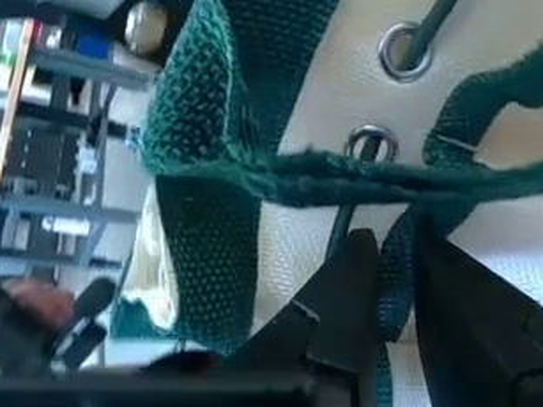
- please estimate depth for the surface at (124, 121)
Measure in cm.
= 439
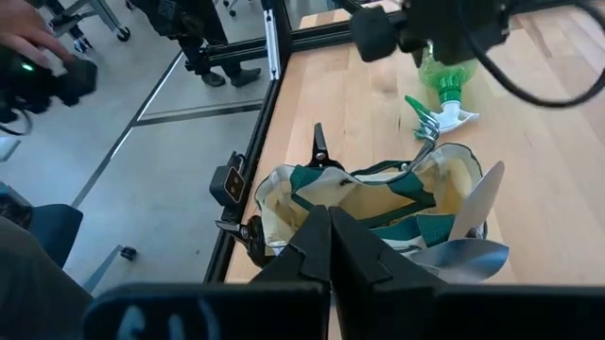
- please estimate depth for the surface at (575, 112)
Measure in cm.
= 42
